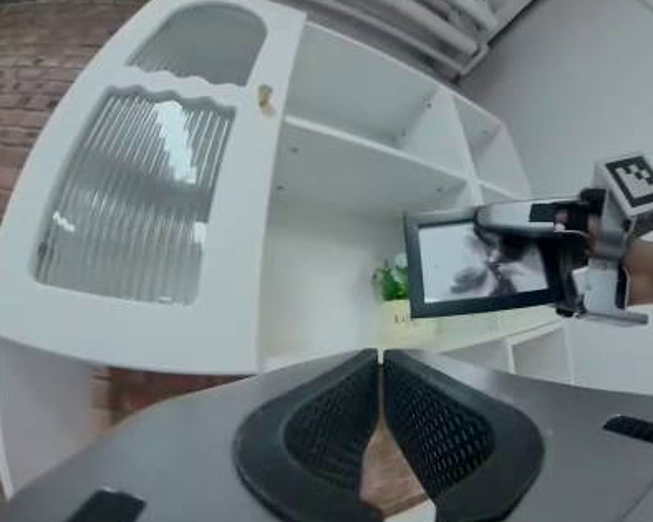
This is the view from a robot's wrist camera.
I need the actual distance from point (398, 47) to point (501, 52), not the on-screen one.
A) 59.5cm B) 30.1cm C) 7.7cm D) 15.3cm
A)
Find the difference in distance from the camera, point (577, 91) versus point (244, 87).
A) 12.3cm B) 25.9cm
B)
Depth to point (206, 353), please.
A) 11.8cm B) 6.1cm C) 43.3cm D) 22.6cm
D)
Which of point (383, 100) and point (501, 52) is the camera farther from?
A) point (383, 100) B) point (501, 52)
B)
Estimate the real-world distance between point (184, 77) and point (244, 87).
A) 8.6cm B) 13.4cm
A)
Estimate the camera's range to point (398, 47).
A) 101.2cm B) 207.4cm C) 144.9cm D) 70.7cm
A)
Tell me the distance from the camera to point (184, 77).
A) 48.3cm B) 27.6cm
B)
